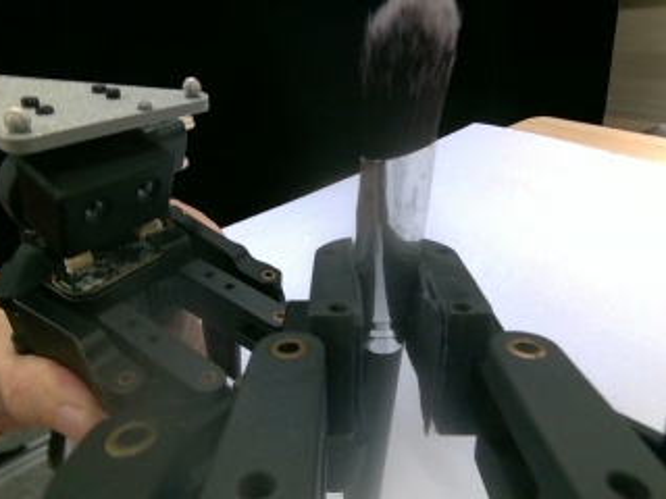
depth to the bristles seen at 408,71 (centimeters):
6.9
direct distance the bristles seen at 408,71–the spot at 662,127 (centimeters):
201.6
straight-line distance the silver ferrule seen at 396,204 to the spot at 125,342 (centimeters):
9.7
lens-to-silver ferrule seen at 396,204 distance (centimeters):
7.9
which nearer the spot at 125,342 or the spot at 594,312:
spot at 125,342
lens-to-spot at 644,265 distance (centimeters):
28.6
